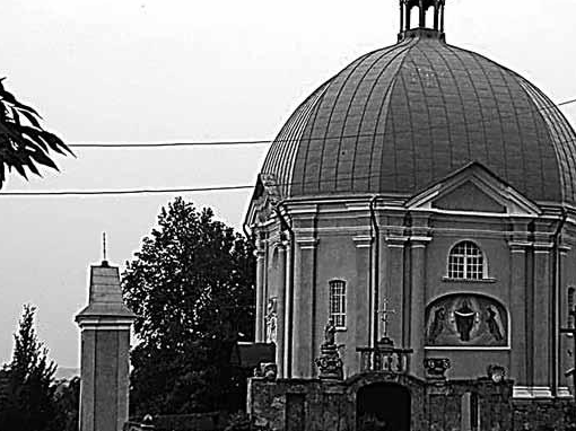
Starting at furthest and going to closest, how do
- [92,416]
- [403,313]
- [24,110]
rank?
[403,313] → [92,416] → [24,110]

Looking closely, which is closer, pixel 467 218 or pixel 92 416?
pixel 92 416

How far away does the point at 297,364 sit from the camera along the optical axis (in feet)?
151

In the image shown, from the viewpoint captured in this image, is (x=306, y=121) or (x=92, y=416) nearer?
(x=92, y=416)

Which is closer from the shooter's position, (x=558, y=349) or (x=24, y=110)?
(x=24, y=110)

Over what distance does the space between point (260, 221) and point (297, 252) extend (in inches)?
203

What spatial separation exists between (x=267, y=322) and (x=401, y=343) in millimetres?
8323

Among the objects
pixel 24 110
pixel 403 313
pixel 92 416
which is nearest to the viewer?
pixel 24 110

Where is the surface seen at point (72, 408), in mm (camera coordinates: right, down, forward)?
(-8123, 7319, 52467)

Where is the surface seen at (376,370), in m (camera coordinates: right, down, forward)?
(2.44, 4.28, 37.92)

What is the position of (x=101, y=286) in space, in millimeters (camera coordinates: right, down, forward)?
(-5025, 1899, 37316)

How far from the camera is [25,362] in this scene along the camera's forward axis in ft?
133

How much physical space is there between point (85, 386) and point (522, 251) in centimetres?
1650

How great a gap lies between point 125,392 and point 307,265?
11.1m

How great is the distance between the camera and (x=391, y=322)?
146ft

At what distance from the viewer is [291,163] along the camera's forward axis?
4758cm

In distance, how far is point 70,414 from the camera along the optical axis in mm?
49575

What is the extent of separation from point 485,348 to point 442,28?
1359 cm

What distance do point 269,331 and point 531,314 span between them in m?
10.2

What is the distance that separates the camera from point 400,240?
44774 millimetres

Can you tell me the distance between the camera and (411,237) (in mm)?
44853

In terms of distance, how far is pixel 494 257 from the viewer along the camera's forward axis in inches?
1811

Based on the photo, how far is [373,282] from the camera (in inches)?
1768
